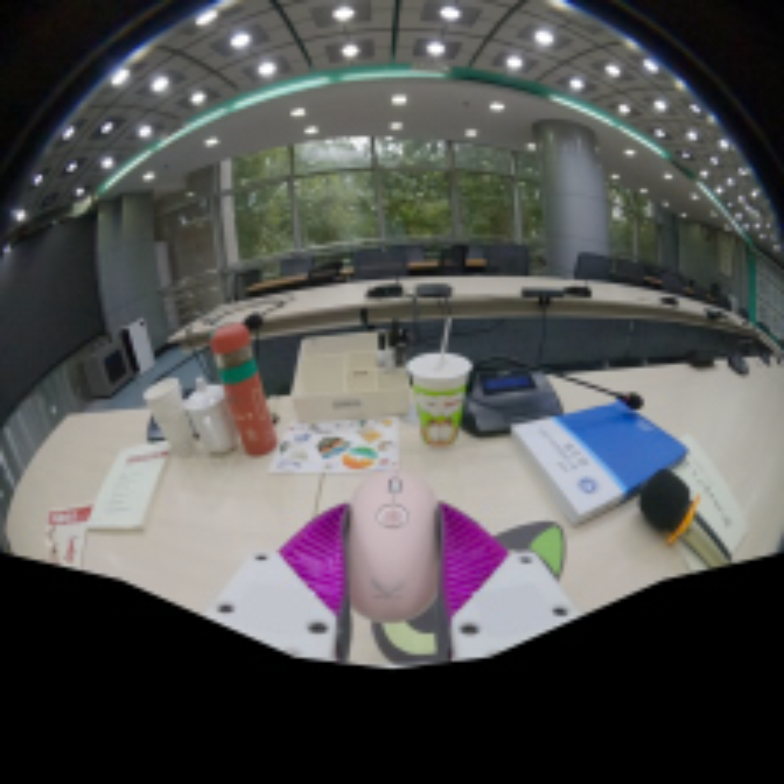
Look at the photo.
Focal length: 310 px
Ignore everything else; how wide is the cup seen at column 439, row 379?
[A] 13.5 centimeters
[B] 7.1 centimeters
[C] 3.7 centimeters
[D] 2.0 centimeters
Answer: [B] 7.1 centimeters
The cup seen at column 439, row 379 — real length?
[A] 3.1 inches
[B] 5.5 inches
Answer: [B] 5.5 inches
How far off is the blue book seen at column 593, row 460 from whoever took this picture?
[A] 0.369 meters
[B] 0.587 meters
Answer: [A] 0.369 meters
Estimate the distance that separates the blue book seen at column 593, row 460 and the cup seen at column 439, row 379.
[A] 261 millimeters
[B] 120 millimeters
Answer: [A] 261 millimeters
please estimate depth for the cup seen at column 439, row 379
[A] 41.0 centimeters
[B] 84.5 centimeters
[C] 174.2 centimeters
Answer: [A] 41.0 centimeters
